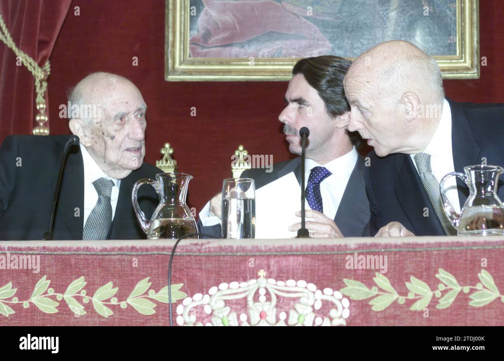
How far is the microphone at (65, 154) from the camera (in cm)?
170.1
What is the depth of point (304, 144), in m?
1.620
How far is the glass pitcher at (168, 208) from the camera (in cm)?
162.5
